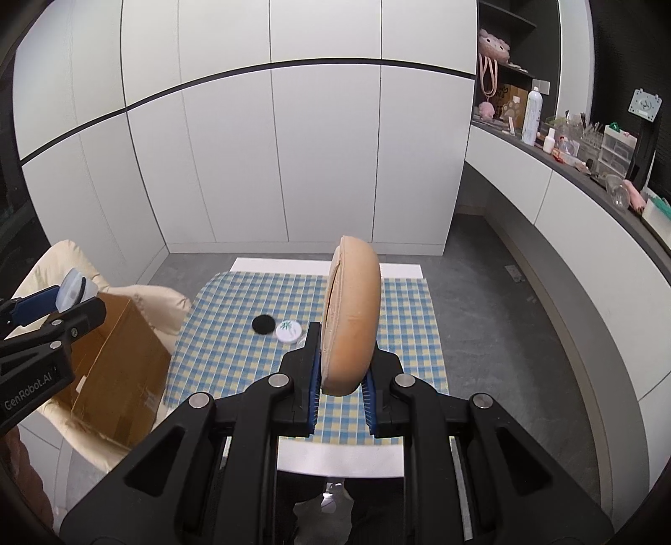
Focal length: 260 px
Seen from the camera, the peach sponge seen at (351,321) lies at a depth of 7.6 centimeters.
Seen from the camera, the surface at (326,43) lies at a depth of 79.0 centimeters.
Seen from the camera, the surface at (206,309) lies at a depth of 59.7 centimeters.
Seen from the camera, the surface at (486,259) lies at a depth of 146.5 centimeters.
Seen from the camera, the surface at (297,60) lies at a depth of 84.4 centimeters.
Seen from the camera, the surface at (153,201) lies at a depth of 129.2 centimeters.
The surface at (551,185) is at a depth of 52.6 centimeters.
